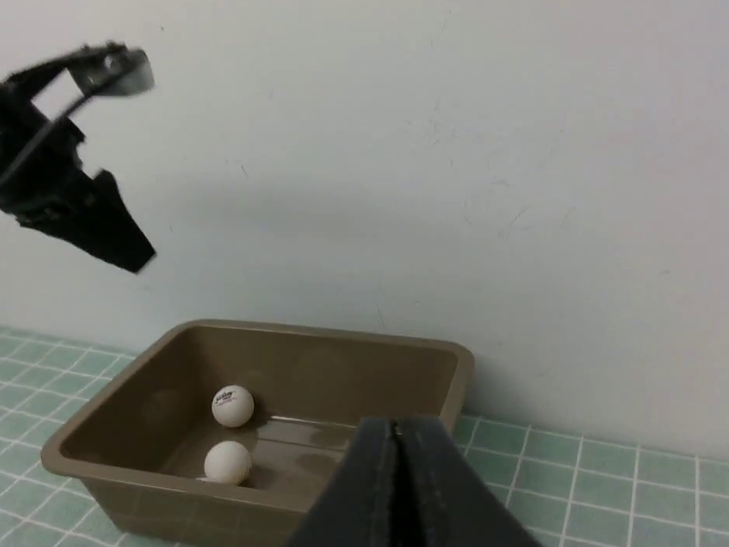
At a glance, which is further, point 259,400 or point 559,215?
point 259,400

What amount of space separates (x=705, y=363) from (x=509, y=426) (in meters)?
0.186

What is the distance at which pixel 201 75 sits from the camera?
24.14 inches

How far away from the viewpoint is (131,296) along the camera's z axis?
2.592 ft

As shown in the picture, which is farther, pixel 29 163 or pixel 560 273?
pixel 560 273

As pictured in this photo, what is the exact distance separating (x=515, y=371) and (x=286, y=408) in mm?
230

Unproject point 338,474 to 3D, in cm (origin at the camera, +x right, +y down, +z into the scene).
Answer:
(-0.3, 2.7, 9.4)

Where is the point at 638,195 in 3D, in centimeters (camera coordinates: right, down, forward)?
(20.5, -5.8, 52.4)

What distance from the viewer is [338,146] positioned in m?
0.598

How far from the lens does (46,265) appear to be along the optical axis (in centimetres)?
81.9

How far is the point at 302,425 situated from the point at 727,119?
457mm

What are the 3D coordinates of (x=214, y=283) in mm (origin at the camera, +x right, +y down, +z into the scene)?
(-156, 10, 733)

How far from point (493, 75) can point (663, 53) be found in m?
0.115

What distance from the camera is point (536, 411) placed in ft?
2.167

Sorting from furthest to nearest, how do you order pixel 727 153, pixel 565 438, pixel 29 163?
1. pixel 565 438
2. pixel 727 153
3. pixel 29 163

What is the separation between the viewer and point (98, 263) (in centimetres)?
78.4

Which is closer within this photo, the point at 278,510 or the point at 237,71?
the point at 278,510

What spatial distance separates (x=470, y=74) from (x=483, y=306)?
204 mm

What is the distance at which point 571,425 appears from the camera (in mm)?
654

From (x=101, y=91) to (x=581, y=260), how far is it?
37.8 cm

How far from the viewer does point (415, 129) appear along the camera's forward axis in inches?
22.21

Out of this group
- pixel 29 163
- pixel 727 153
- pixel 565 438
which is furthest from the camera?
pixel 565 438

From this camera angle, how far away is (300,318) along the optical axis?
71.4 centimetres
